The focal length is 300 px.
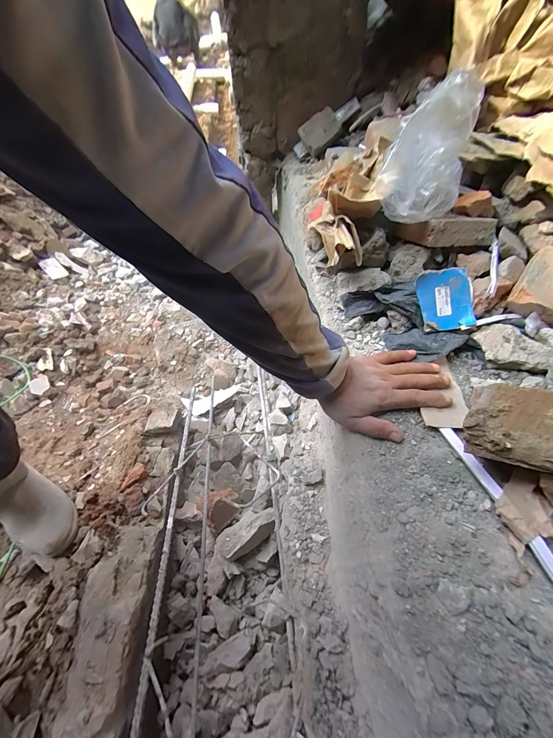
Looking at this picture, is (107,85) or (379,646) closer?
(107,85)

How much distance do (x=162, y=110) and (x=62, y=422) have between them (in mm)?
1224

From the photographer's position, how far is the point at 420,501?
32.5 cm

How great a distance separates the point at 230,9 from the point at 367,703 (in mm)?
1228

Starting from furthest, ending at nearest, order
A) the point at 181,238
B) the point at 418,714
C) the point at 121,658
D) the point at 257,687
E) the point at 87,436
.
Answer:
the point at 87,436
the point at 257,687
the point at 121,658
the point at 418,714
the point at 181,238

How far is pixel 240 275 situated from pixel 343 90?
83.5cm

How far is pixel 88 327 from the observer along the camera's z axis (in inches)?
52.55

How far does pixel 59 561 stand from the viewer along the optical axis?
0.660 metres

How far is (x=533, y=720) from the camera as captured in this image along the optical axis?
22.3cm

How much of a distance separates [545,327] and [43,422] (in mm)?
1404

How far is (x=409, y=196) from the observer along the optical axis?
42.9 centimetres

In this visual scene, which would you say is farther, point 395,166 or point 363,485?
point 395,166

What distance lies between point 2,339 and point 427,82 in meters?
1.623

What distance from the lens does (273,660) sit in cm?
64.2

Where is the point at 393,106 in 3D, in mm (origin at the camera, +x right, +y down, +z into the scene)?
(272, -610, 696)

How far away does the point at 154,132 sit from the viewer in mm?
150

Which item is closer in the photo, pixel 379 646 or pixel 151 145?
pixel 151 145

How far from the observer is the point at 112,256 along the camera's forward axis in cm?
170.6

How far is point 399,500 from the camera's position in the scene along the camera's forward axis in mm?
329

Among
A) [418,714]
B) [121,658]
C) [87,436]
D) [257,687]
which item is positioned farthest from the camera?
[87,436]

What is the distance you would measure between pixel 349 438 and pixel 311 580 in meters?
0.284

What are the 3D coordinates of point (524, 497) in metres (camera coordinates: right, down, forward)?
(0.254, 0.131, 0.306)

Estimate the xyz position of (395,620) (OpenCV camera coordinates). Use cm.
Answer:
(11.1, 23.5, 27.9)
